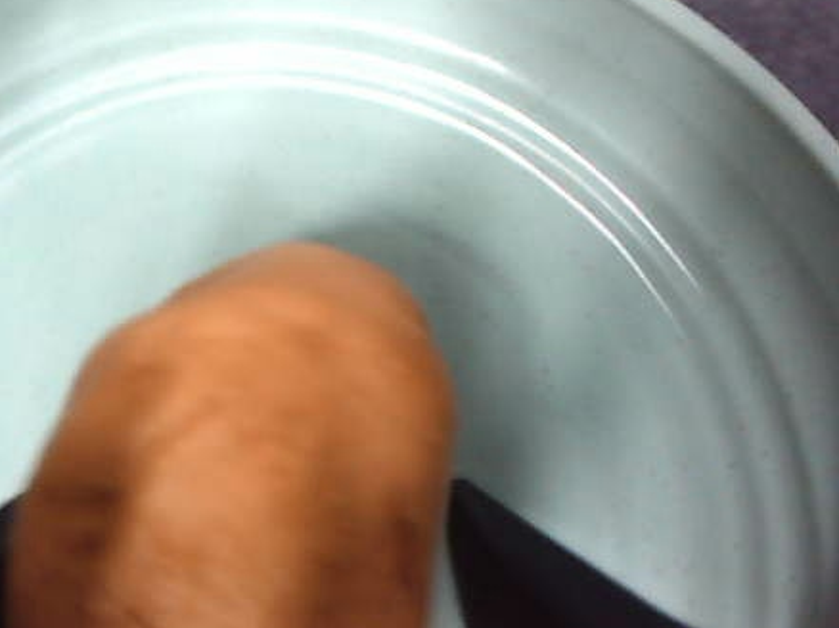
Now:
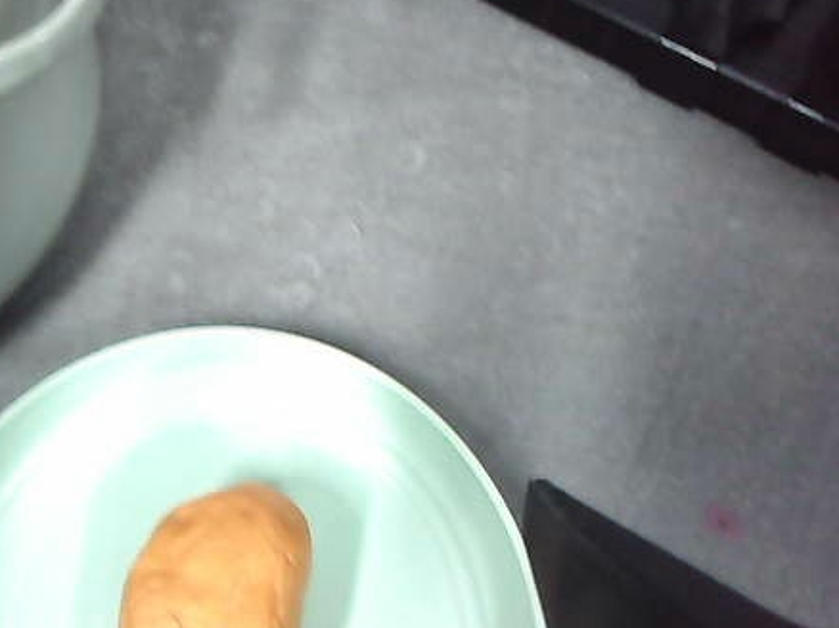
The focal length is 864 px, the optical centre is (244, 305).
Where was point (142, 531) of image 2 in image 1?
[85, 335]
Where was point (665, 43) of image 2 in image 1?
out of view
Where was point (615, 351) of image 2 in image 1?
out of view
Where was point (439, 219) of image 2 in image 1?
out of view
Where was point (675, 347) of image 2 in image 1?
out of view
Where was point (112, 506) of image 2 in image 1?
[21, 287]
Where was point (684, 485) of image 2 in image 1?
out of view
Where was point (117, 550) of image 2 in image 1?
[38, 372]
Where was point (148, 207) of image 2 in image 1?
out of view
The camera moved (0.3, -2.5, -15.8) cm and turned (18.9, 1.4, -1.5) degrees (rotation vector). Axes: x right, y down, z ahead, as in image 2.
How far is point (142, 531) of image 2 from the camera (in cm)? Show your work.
Same point in image 1: (85, 335)
Lens distortion: small
With the camera's turn undone = (85, 335) rotated by (-18.9, -1.4, 1.5) degrees = (46, 631)
Disparity in y = 631 − 531 = 100 px
Pixels from centre = 631 − 305 = 326 px
Depth = (focal length × move down − pixels from centre × move ahead) / disparity = (864 × (-2.5) − 326 × (-15.8)) / 100 = (-2160 − (-5150.8)) / 100 = 2990.8 / 100 = 29.9 cm
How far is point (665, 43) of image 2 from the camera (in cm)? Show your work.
Same point in image 1: out of view, so can't triangulate
Depth ≈ 32.1 cm
